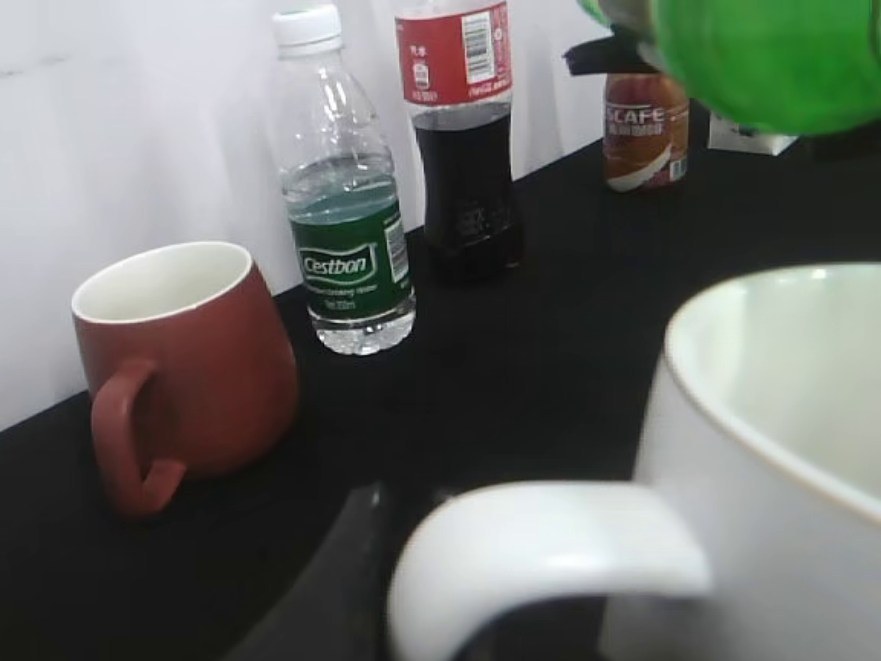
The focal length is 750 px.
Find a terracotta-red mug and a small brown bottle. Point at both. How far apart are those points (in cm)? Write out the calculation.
Terracotta-red mug: at (184, 367), depth ≈ 27.7 cm
Small brown bottle: at (646, 130), depth ≈ 47.2 cm
Difference across the image ≈ 27.4 cm
Depth difference = 47.2 - 27.7 = 19.5 cm
Total distance = sqrt(difference across the image^2 + depth difference^2) = sqrt(27.4^2 + 19.5^2) = 33.6 cm
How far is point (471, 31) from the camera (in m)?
0.362
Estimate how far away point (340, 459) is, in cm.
30.2
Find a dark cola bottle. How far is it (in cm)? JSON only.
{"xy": [462, 136], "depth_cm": 38.5}
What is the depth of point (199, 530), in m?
0.279
